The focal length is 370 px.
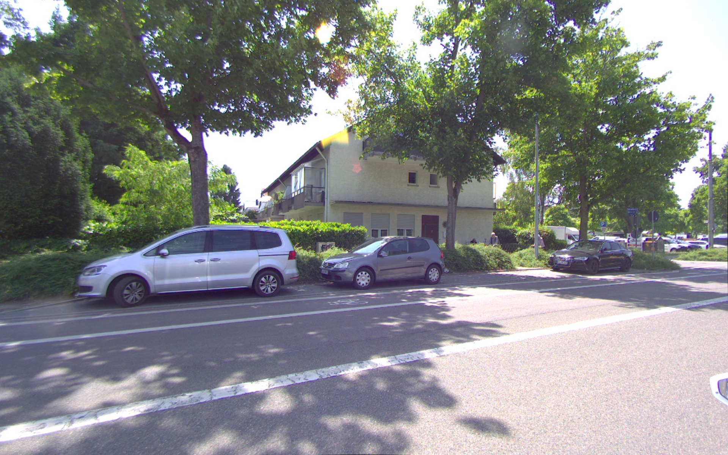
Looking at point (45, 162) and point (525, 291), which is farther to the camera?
point (45, 162)

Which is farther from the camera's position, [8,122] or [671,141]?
[671,141]

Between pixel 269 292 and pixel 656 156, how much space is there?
1964cm

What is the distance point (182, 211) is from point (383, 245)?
8.59 metres

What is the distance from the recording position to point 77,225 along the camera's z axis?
43.8 feet

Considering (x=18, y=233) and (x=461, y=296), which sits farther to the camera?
(x=18, y=233)

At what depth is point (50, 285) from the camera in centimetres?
868

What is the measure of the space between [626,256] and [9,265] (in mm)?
22698

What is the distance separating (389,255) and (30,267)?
8.86m

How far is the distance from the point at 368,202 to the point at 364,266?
12.3 m

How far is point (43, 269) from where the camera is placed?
29.3ft

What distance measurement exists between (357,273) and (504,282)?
4.92 m

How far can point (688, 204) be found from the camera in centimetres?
4031

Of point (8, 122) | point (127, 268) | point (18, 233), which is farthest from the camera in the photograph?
point (18, 233)

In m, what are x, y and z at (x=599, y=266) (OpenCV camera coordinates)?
(11.34, 1.71, 18.19)

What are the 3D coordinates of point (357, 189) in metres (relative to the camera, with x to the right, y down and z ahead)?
(-0.55, -2.41, 22.81)

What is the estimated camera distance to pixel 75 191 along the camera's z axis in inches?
517

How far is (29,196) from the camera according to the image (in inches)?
456

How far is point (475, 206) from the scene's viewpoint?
81.4 feet

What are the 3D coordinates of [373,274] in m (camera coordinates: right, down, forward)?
(0.19, 1.24, 10.83)

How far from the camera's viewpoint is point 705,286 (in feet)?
35.1

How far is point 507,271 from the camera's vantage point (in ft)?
49.5

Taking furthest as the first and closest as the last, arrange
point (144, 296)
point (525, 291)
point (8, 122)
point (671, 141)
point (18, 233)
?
point (671, 141) → point (18, 233) → point (8, 122) → point (525, 291) → point (144, 296)
